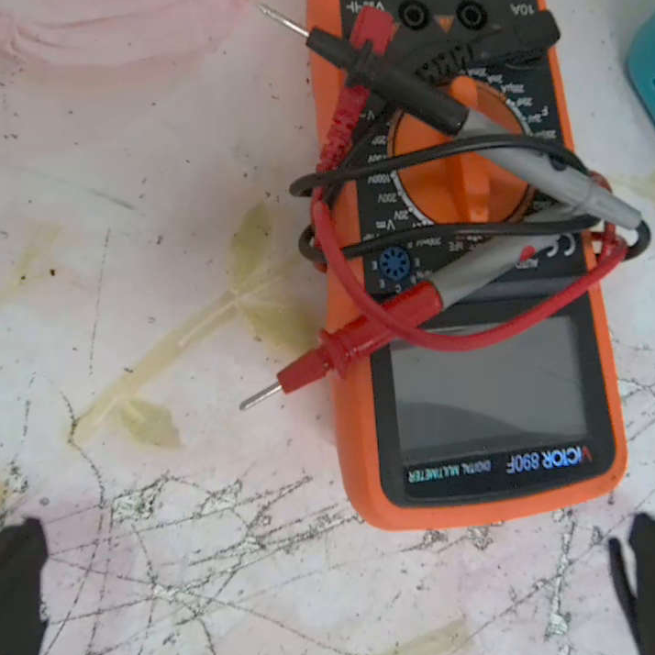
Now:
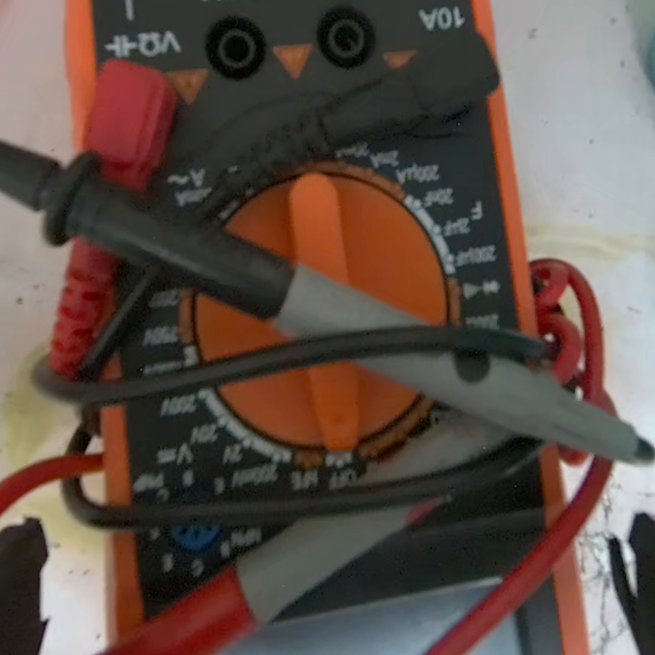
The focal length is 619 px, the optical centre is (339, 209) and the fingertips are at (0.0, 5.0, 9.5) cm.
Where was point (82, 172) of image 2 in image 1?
[364, 50]
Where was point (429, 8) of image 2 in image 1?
[515, 4]
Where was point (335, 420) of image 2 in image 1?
[476, 207]
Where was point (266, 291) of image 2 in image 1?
[453, 116]
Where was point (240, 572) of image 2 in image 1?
[432, 279]
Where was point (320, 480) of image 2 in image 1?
[464, 246]
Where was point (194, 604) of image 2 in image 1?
[401, 299]
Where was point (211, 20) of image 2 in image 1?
out of view
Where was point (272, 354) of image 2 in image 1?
[456, 145]
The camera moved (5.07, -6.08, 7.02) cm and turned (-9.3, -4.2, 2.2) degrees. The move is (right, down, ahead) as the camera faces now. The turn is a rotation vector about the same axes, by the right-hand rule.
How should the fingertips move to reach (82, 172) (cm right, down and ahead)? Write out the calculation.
In image 1: (364, 50)
Lens distortion: small
With the camera's turn undone = (364, 50) rotated by (9.3, 4.2, -2.2) degrees = (404, -66)
Disparity in x = 404 - 82 = 322 px
Pixels from centre = 404 - 339 = 65 px
Depth = (focal length * move right - pixels from centre * move ahead) / disparity = (619 * 5.07 - 65 * 7.02) / 322 = (3138.33 - 456.3) / 322 = 2682.03 / 322 = 8.3 cm
Right of the camera = (x - centre x) * depth / focal length = (82 - 339) * 8.3 / 619 = -3.4 cm
Down from the camera = (y - centre y) * depth / focal length = (172 - 209) * 8.3 / 619 = -0.5 cm
Offset = (right, down, depth) - fingertips = (-3.4, -0.5, 8.3) - (0.0, 5.0, 9.5) = (-3.4, -5.5, -1.2) cm
Would closing now pinch that exact spot? no
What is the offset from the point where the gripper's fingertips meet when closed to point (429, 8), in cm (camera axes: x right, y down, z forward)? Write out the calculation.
In image 1: (515, 4)
Lens distortion: small
With the camera's turn undone = (515, 4) rotated by (9.3, 4.2, -2.2) degrees = (569, -130)
Disparity in x = 569 - 429 = 140 px
Pixels from centre = 569 - 339 = 230 px
Depth = (focal length * move right - pixels from centre * move ahead) / disparity = (619 * 5.07 - 230 * 7.02) / 140 = (3138.33 - 1614.6) / 140 = 1523.73 / 140 = 10.9 cm
Right of the camera ~ 1.6 cm
Down from the camera ~ -3.3 cm
Offset = (right, down, depth) - fingertips = (1.6, -3.3, 10.9) - (0.0, 5.0, 9.5) = (1.6, -8.3, 1.4) cm
Would closing now pinch that exact spot? no
